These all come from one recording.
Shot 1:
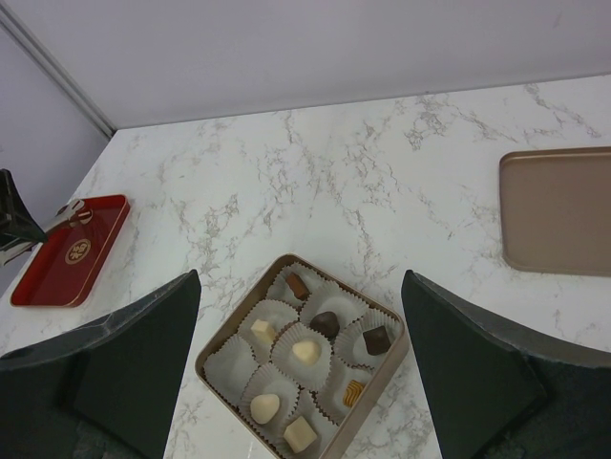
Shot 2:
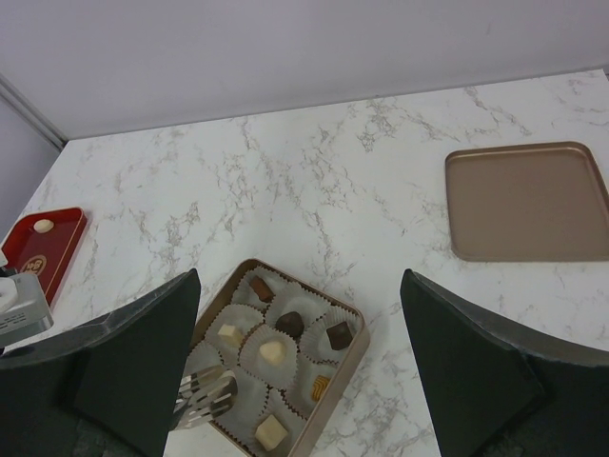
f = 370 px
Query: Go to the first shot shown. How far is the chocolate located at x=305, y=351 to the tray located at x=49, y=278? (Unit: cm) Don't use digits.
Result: Fifty-four centimetres.
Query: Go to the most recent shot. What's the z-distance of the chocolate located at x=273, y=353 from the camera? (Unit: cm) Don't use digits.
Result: Forty-five centimetres.
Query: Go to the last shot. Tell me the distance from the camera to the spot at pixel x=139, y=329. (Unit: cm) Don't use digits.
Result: Ten centimetres.
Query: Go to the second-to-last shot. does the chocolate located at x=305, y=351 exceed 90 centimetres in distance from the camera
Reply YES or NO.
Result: NO.
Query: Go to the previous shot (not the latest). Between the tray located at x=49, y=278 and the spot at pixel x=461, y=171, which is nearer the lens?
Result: The spot at pixel x=461, y=171.
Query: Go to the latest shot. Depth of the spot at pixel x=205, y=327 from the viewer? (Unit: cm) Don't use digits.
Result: Forty-seven centimetres.
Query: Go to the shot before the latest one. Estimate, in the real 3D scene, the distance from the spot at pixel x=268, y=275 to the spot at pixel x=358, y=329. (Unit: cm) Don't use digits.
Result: Thirteen centimetres.
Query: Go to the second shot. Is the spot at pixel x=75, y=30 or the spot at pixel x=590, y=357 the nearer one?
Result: The spot at pixel x=590, y=357.
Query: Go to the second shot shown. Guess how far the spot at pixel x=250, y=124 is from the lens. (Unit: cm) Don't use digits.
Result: Seventy-five centimetres.
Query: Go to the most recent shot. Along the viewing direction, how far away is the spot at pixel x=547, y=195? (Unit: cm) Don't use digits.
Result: Forty-nine centimetres.
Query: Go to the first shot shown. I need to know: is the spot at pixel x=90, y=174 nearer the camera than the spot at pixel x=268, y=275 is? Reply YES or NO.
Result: NO.
